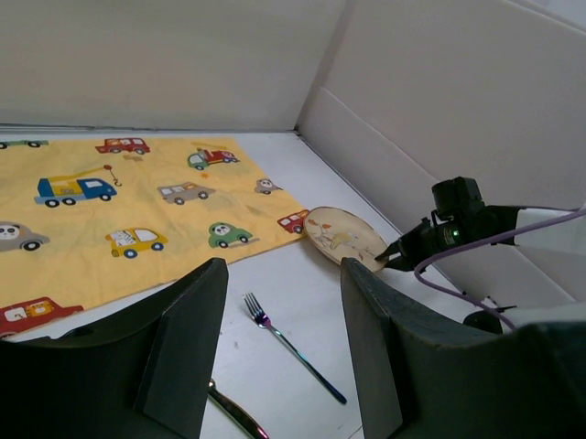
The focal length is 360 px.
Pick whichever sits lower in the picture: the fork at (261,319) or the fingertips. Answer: the fork at (261,319)
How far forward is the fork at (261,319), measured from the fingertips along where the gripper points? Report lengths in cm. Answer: approximately 14.7 cm
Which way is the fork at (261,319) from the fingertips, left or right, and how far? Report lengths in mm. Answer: left: 45 mm
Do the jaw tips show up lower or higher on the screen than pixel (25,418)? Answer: higher
